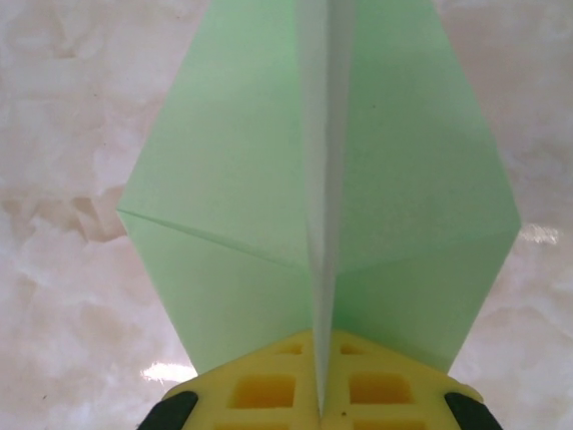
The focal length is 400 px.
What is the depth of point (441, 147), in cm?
8.2
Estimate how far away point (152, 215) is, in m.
0.087
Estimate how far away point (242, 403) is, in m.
0.069
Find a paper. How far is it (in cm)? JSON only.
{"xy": [319, 185], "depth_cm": 8.9}
